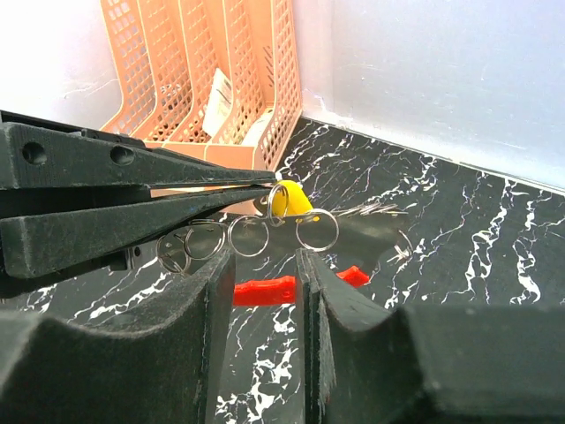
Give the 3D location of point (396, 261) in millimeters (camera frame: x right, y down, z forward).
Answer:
(149, 61, 454)

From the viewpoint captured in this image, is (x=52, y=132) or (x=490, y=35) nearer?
(x=52, y=132)

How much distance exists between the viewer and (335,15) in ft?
1.91

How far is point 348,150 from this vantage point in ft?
2.07

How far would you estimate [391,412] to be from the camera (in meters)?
0.04

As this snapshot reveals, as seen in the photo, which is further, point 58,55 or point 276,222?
point 58,55

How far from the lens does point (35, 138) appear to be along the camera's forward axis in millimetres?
121

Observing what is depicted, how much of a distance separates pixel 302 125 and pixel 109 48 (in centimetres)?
42.7

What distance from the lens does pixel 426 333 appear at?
0.108ft

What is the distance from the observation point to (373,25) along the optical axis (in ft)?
1.81

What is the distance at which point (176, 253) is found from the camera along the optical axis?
19.6 cm

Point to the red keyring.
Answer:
(266, 288)

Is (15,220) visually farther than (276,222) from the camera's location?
No

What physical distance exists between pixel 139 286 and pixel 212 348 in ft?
1.44

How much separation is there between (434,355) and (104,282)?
1.809 ft

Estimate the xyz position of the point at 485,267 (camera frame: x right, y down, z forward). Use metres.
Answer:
(0.251, 0.064, 0.428)

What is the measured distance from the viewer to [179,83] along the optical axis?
0.72m

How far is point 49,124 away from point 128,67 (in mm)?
613

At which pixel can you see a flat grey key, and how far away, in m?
(375, 231), 0.198 m
